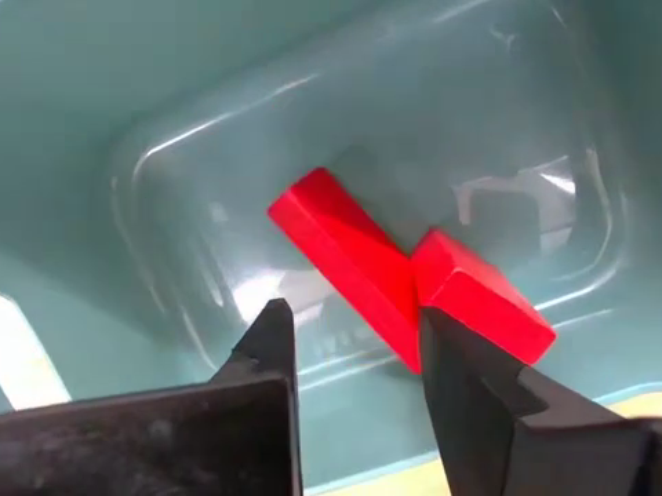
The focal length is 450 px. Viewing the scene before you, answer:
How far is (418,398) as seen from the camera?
154 millimetres

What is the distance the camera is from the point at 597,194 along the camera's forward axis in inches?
5.86

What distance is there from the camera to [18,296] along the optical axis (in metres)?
0.132

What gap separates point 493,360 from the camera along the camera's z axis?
0.075 meters

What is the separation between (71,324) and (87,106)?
67mm

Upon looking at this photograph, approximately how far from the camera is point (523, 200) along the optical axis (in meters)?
0.153

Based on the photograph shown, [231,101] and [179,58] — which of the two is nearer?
[179,58]

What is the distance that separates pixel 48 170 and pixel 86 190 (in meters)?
0.018

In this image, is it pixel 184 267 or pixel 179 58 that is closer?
pixel 179 58

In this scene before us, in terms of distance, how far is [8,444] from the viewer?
38mm

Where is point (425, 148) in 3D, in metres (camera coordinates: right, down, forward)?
(0.033, -0.035, 0.154)

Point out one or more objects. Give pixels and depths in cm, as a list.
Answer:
- teal bin (117, 83): 13.2 cm

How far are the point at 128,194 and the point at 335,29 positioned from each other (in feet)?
0.315

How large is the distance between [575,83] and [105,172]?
0.547 ft

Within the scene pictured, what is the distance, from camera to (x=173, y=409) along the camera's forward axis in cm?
4.0

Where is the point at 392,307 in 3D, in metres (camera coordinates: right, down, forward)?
(0.018, 0.017, 0.127)

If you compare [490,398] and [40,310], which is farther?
[40,310]

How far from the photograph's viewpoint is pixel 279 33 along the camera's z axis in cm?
13.9
